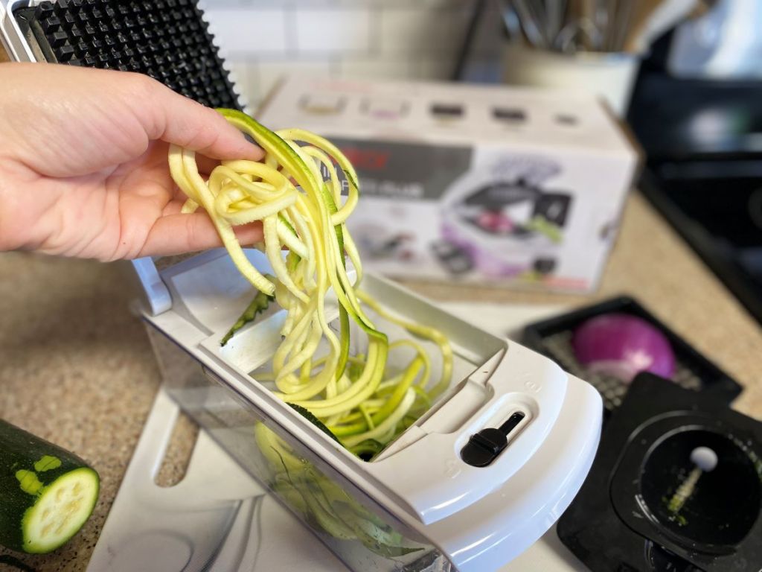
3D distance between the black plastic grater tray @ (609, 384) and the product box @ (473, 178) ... 17 centimeters.
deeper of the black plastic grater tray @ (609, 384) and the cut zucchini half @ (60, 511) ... The black plastic grater tray.
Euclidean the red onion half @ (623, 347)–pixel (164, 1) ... 33 centimeters.
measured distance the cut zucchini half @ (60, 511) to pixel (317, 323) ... 15 centimeters.
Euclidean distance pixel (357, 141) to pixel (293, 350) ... 19 centimeters.
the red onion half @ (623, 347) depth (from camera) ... 51 centimeters.
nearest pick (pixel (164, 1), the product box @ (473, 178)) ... Pixel (164, 1).
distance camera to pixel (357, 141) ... 55 centimeters.
